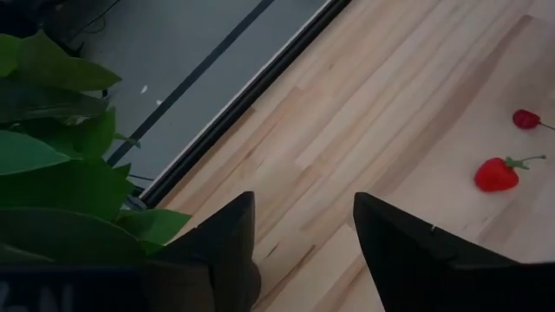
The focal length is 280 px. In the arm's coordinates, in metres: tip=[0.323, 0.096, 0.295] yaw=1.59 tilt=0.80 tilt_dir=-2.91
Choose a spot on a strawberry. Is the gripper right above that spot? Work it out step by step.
Strawberry: at (496, 173)
Spot straight below the gripper: (337, 262)
Gap right in the image ~ 0.202 m
Gap up in the image ~ 0.095 m
Image right, in the arm's axes = (cos(yaw), sin(yaw)) = (cos(1.59), sin(1.59)) = (-0.019, 1.000)
Image up, in the arm's axes = (-sin(yaw), cos(yaw)) = (-1.000, -0.019)
Move = gap right * image right + gap up * image up = 0.202 * (-0.019, 1.000) + 0.095 * (-1.000, -0.019) = (-0.099, 0.200) m
Target = tip + move = (0.323, 0.096) + (-0.099, 0.200) = (0.224, 0.296) m
Length of the move = sqrt((-0.099)**2 + 0.200**2) = 0.223 m
Lined up (within 0.02 m)? 0.223 >= 0.02, so no
